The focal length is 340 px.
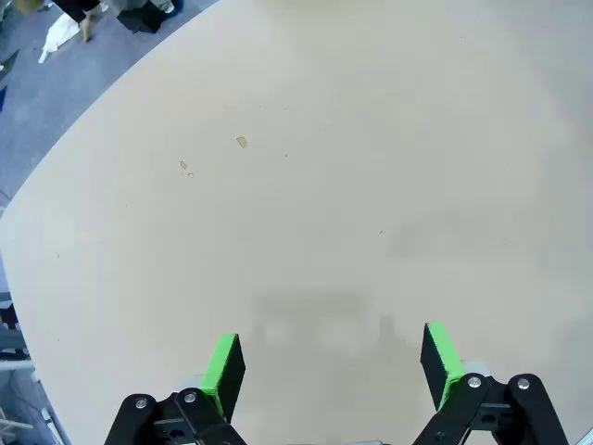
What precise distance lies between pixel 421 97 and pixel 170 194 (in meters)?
0.230

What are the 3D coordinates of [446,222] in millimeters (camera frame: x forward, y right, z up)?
(231, 111, 3)

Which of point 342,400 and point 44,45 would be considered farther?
point 44,45

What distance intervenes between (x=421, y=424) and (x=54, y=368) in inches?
14.82

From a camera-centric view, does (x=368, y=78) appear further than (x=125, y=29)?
No

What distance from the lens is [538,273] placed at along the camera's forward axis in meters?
0.208

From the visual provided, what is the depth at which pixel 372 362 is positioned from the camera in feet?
0.739

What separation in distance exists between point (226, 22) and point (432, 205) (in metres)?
0.276

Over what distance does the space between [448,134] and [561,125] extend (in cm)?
11.6

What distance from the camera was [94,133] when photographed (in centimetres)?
31.8

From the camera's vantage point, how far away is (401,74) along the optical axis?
0.841ft

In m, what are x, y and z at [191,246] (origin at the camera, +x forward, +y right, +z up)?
(0.269, -0.087, -0.016)

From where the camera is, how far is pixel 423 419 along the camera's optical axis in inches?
8.22

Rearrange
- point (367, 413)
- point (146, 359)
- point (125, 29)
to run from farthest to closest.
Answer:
point (125, 29) > point (146, 359) > point (367, 413)

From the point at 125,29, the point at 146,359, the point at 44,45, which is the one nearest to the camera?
the point at 146,359

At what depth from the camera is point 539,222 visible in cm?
21.3

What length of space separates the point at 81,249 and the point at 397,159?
0.313 meters

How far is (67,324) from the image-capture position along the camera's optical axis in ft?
0.944

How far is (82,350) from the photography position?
279mm

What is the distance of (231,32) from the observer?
301 mm

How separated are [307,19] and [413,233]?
0.226m

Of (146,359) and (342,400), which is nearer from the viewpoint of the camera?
(342,400)

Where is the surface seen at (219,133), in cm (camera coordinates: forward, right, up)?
(28.2, -6.8, 8.2)
